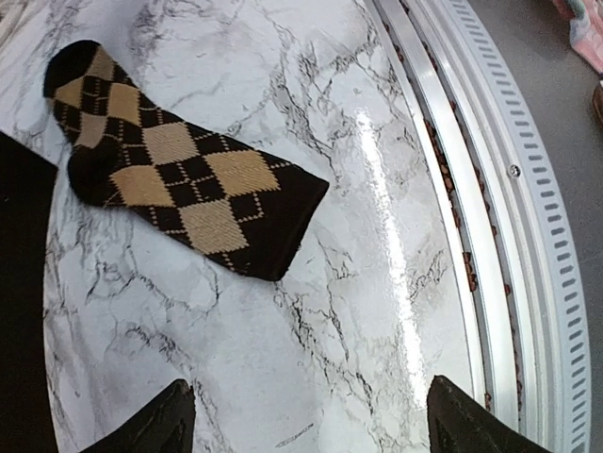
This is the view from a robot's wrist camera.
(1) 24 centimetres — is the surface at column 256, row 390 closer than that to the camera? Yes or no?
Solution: Yes
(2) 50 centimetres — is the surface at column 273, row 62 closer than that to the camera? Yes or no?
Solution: Yes
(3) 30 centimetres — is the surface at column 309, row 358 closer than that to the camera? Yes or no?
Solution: Yes
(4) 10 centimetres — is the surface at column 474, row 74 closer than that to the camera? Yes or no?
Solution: No
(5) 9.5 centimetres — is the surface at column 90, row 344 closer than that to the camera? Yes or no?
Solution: No
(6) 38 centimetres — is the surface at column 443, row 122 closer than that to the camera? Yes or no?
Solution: Yes
